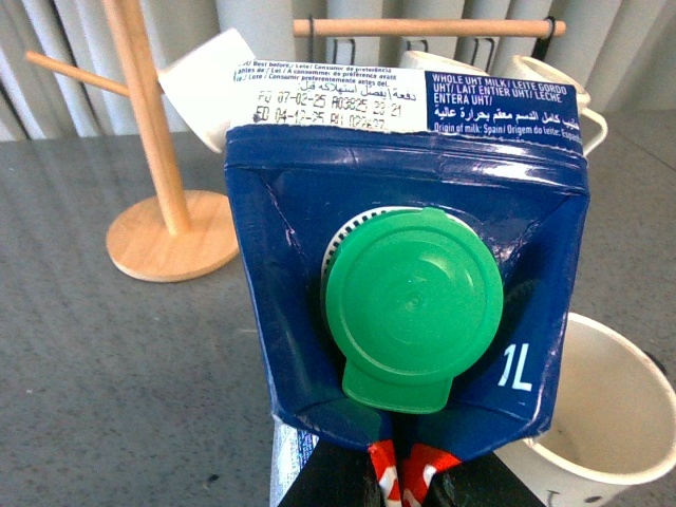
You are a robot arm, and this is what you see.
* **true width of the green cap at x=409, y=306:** 3 centimeters
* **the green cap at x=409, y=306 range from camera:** 7 centimeters
